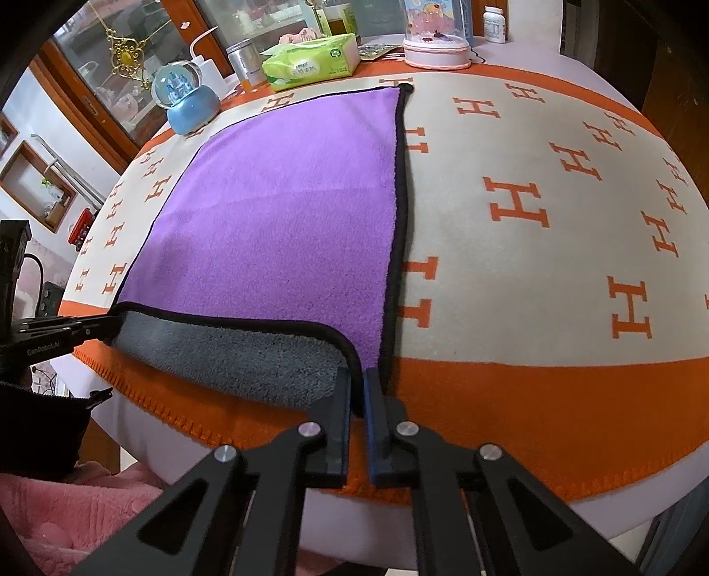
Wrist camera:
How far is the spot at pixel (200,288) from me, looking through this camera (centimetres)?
18.9 centimetres.
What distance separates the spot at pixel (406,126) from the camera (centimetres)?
21.9 centimetres.
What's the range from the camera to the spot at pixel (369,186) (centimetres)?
18.8 centimetres.
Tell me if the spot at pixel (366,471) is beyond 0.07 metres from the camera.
Yes.
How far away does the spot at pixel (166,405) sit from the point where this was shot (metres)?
0.163 metres.
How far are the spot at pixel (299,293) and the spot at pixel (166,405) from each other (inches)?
5.6 inches.
